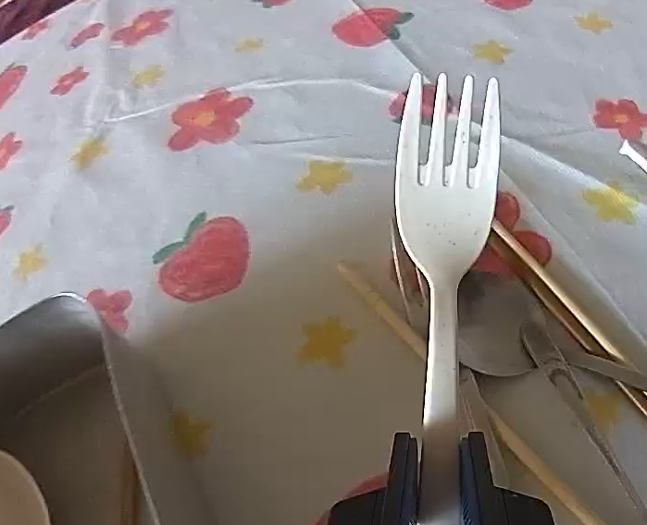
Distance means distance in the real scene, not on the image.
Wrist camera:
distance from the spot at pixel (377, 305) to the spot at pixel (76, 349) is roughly 5.3 inches
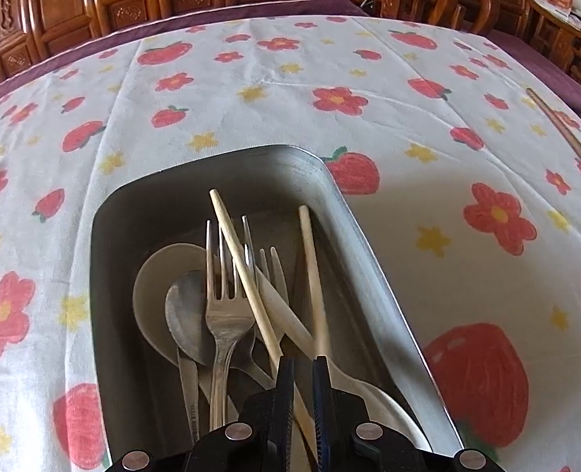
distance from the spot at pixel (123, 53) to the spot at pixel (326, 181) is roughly 18.3 inches
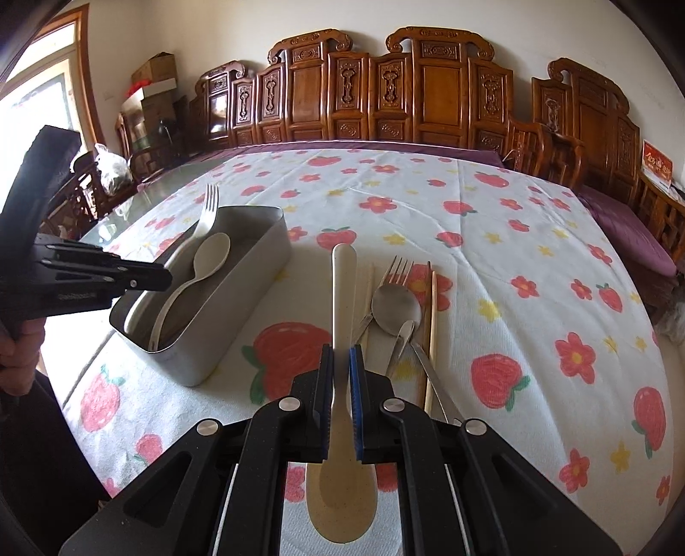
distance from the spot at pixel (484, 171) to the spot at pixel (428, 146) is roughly 25.3 inches
